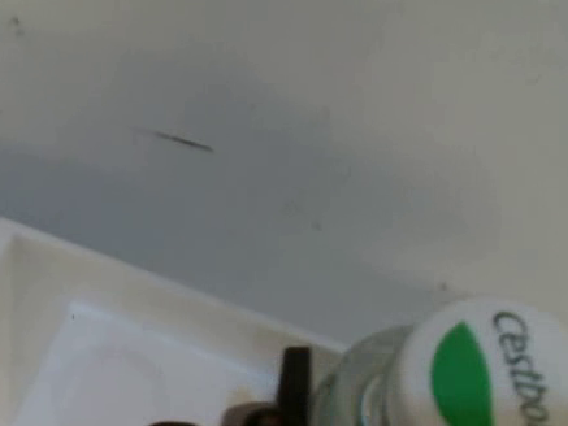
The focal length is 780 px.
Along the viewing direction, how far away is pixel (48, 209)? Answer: About 0.354 m
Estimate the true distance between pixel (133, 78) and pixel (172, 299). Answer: About 0.152 m
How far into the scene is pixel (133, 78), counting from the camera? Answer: About 0.381 m
